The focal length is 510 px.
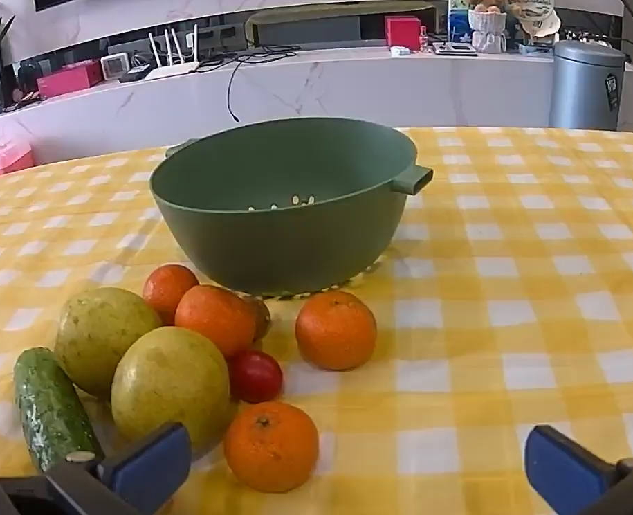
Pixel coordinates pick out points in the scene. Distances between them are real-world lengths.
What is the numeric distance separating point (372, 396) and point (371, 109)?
1.63m

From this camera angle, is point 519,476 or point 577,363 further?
point 577,363

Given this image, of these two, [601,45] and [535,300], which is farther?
[601,45]

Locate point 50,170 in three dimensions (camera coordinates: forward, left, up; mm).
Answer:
(693, 396, 135)

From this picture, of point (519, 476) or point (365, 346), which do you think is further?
point (365, 346)

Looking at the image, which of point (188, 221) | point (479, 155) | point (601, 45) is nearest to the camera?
point (188, 221)

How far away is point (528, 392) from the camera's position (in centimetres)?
26.3

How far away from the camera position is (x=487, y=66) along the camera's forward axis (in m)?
1.65

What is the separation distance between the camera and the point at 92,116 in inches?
72.09

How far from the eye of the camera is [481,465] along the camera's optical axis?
227 mm

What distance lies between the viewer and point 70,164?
700mm

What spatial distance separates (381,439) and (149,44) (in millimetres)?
2062

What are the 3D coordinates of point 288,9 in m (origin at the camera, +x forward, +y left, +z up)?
(1.873, 0.126, 0.977)

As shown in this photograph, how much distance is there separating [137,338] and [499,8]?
1.91m

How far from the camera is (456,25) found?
179.0 centimetres

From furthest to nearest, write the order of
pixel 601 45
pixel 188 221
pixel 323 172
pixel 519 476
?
pixel 601 45 > pixel 323 172 > pixel 188 221 > pixel 519 476

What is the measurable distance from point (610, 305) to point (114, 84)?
1966 mm

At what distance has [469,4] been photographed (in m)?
1.74

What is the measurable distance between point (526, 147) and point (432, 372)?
0.40 meters

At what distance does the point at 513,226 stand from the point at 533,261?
0.06 meters

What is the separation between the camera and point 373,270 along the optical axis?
38.1 centimetres

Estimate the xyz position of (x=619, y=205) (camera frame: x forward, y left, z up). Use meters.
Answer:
(0.443, -0.293, 0.056)

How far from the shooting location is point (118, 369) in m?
0.24
